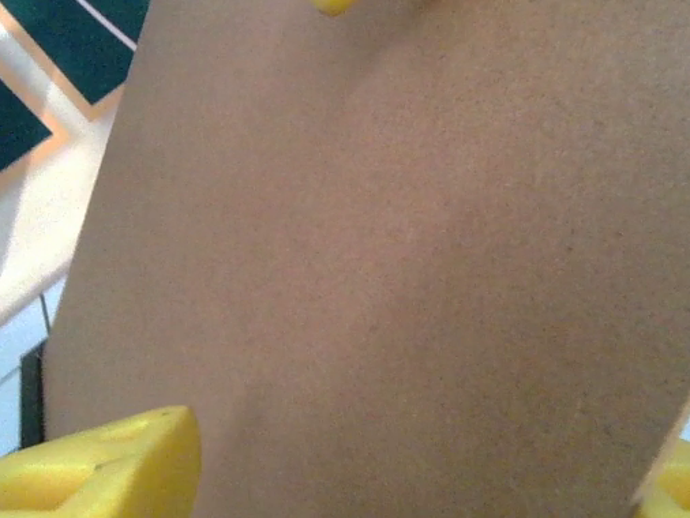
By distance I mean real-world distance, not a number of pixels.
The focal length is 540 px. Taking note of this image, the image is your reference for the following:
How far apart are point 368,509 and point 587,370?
0.050 metres

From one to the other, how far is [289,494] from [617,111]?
98mm

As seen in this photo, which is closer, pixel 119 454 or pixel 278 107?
pixel 119 454

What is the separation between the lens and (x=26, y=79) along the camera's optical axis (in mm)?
480

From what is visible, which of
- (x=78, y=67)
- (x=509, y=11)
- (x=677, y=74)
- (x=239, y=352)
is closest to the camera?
(x=677, y=74)

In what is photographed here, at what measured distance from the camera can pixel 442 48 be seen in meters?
0.098

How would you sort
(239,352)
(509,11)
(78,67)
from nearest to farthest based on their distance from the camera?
(509,11) → (239,352) → (78,67)

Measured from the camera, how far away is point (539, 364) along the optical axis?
0.075 meters

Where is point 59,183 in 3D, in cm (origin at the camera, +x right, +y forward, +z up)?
(-27.5, 52.2, 7.3)

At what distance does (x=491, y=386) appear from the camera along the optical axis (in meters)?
0.080

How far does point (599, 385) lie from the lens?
6.7cm

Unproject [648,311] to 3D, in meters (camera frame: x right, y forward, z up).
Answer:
(0.037, 0.064, -0.006)

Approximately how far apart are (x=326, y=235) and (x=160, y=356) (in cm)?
11.7

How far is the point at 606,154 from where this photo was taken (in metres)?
0.070

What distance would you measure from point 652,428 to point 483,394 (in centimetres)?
2.5

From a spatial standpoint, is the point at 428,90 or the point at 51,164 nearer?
the point at 428,90

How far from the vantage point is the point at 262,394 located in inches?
5.29

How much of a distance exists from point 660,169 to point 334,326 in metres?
0.069

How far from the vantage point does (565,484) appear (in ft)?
0.228

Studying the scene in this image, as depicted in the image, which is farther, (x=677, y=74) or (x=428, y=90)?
(x=428, y=90)

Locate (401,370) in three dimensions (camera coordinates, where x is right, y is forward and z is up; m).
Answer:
(0.010, 0.096, -0.020)

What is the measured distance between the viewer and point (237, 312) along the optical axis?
15.4cm
